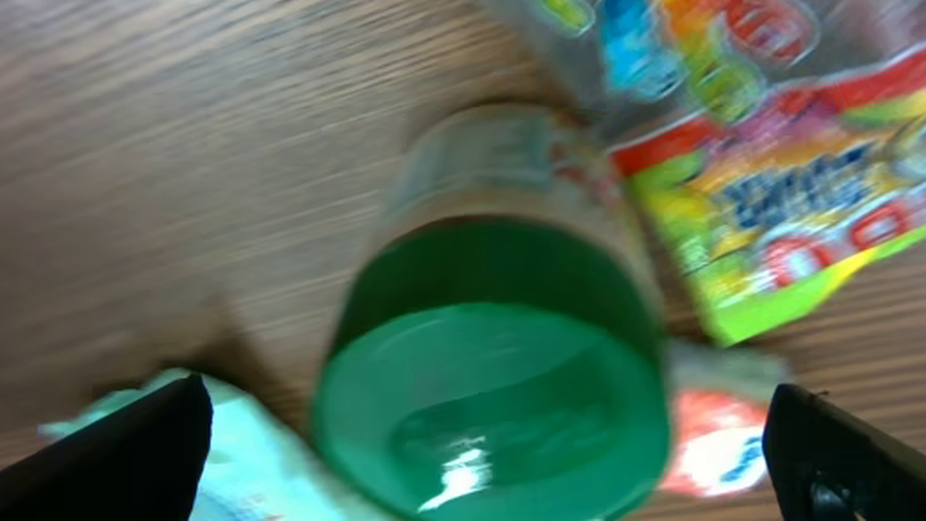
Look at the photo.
Is the candy bag seen at (791, 29) located at the right of the gripper, in this picture? (Y/N) -> Y
As the gripper's camera sees it, which way, up or down, to aim at the candy bag seen at (791, 29)? -> up
What is the projected distance from the fingertips to the candy bag seen at (791, 29) along the approach direction? Roughly is fine. -> 48 mm
How far does the green-lidded jar seen at (489, 405) sit from the gripper fingertips? Roughly is fine. -> 6 mm
